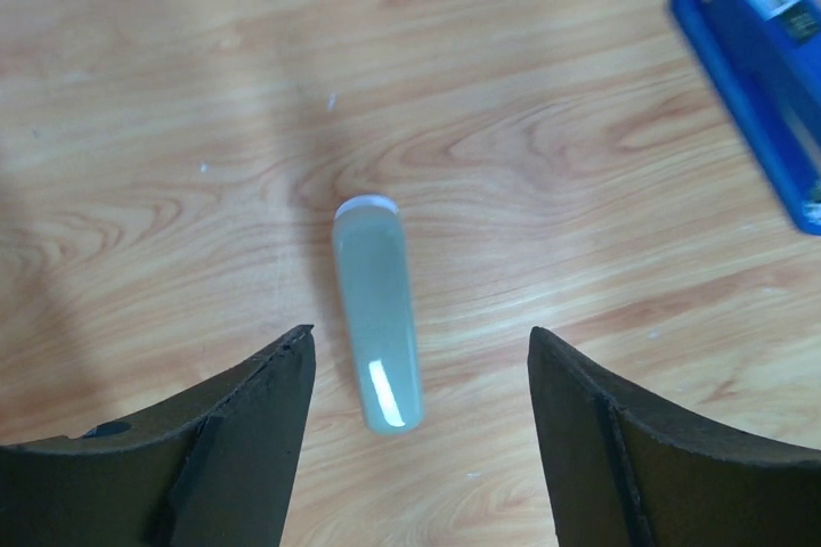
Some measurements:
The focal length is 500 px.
[request] Is the blue stapler seen at (807, 101) less than 47 cm from the gripper's fingertips?
[reply] yes
